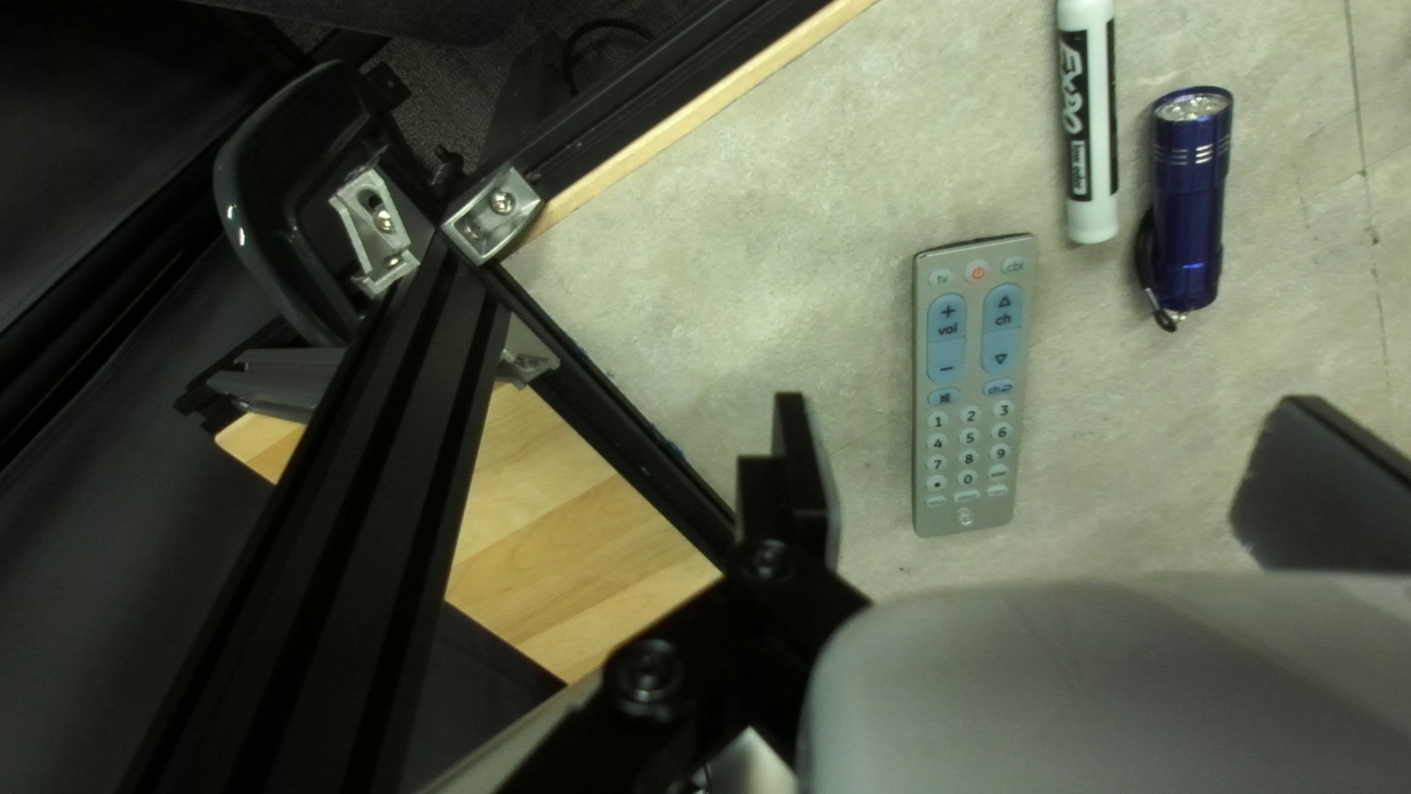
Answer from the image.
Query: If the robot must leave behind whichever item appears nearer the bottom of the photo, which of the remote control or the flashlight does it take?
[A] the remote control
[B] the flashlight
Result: B
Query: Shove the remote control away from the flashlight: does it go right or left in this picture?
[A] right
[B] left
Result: B
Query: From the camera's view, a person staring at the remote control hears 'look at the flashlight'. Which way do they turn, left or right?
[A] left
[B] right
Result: B
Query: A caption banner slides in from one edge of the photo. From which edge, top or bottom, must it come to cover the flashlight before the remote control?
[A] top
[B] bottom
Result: A
